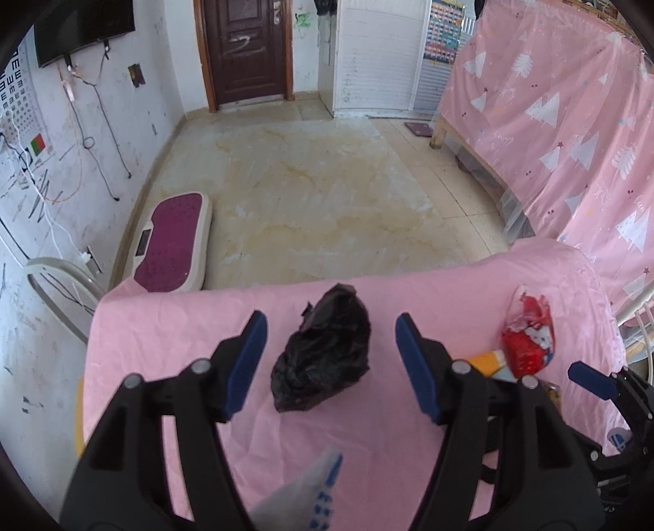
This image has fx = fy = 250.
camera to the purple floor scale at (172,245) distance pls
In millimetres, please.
961 millimetres

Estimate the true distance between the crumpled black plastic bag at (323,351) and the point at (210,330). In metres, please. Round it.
0.09 metres

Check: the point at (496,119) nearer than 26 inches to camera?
no

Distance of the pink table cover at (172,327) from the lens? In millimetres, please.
153 millimetres

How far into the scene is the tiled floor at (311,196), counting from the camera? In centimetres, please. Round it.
135 centimetres

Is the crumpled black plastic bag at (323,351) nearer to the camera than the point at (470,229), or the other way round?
the crumpled black plastic bag at (323,351)

